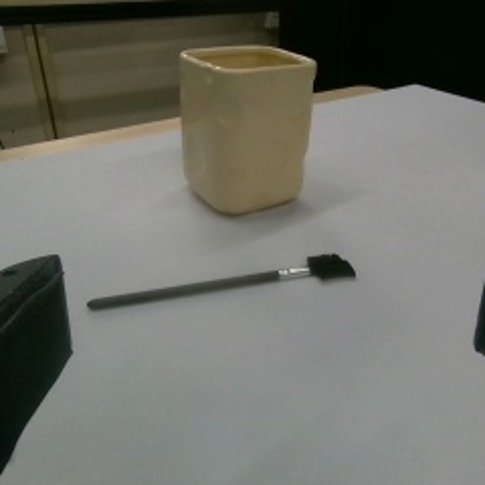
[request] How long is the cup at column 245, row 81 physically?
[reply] 13.4 cm
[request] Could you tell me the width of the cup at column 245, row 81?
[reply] 9.3 cm
